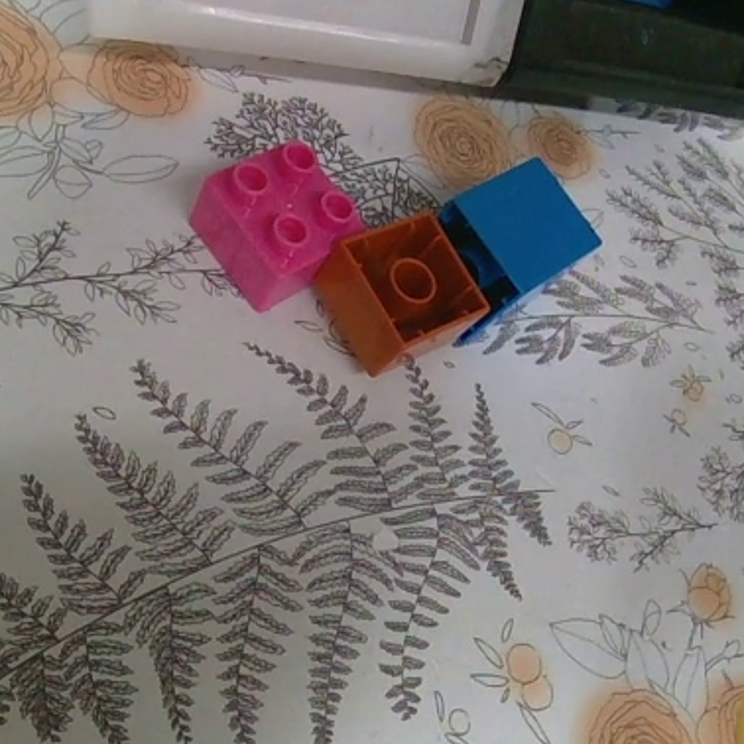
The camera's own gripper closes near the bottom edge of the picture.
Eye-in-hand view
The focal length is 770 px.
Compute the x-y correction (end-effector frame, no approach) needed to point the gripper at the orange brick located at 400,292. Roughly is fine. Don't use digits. right thirteen millimetres / up twenty millimetres
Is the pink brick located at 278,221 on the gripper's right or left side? left
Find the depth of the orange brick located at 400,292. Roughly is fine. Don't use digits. one hundred ninety-three millimetres
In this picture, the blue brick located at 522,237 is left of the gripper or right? right
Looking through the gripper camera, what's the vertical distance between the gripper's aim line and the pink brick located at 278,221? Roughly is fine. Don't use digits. up thirty-seven millimetres
